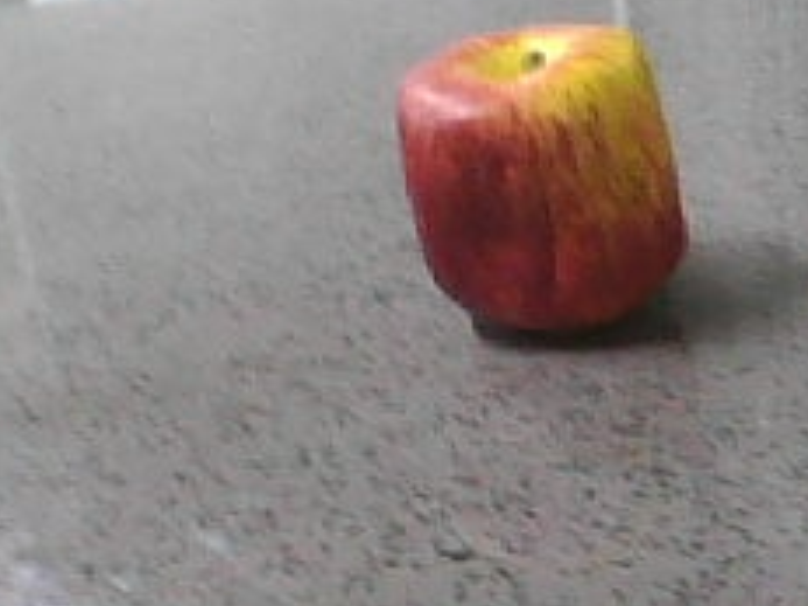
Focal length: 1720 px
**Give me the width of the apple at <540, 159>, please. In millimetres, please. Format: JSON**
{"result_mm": 62}

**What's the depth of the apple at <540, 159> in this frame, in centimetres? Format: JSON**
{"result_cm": 38.6}

